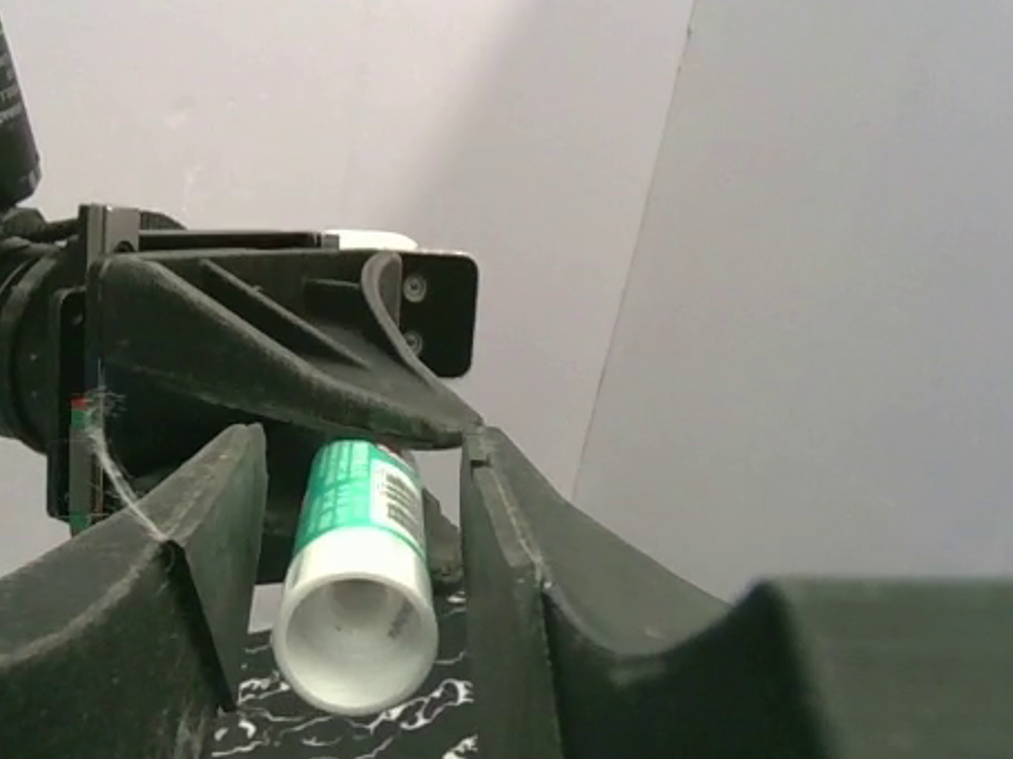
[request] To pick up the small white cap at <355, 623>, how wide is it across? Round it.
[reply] 2 cm
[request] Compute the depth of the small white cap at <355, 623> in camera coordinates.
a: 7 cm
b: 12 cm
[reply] b
